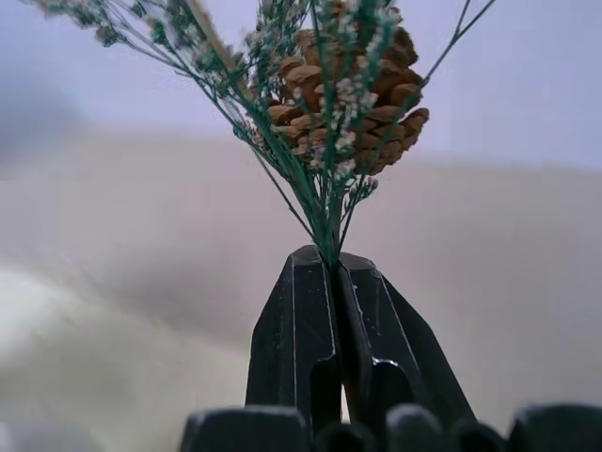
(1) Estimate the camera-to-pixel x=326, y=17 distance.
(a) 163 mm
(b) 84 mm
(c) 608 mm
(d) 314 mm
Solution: b
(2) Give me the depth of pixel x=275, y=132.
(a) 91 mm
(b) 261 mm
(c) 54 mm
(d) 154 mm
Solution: a
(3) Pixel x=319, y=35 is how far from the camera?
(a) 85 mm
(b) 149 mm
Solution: a
